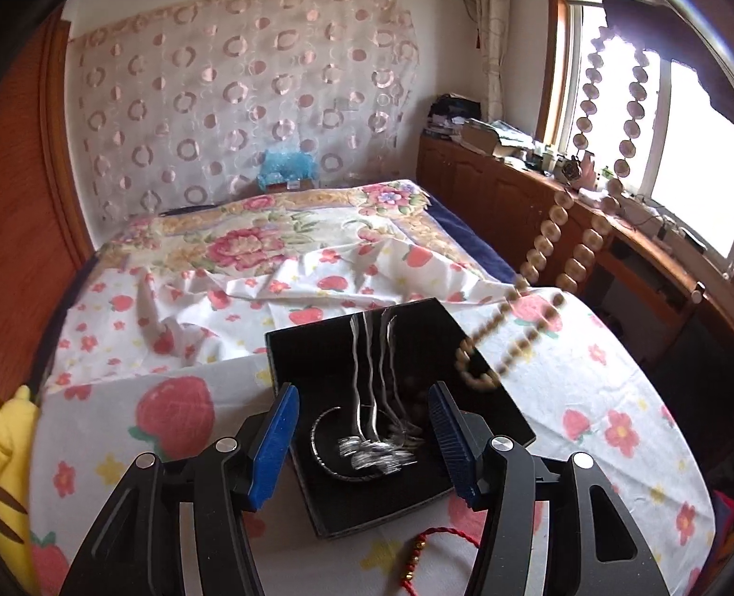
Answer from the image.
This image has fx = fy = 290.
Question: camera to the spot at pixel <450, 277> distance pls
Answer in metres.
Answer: 0.677

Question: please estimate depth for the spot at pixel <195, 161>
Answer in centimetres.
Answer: 145.4

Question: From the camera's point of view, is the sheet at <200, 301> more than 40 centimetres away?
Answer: Yes.

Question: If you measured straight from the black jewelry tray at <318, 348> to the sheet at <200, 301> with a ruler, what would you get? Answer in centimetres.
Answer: 57.4

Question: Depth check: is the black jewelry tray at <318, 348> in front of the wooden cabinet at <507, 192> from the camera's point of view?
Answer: Yes.

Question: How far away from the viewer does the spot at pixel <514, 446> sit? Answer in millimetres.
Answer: 67

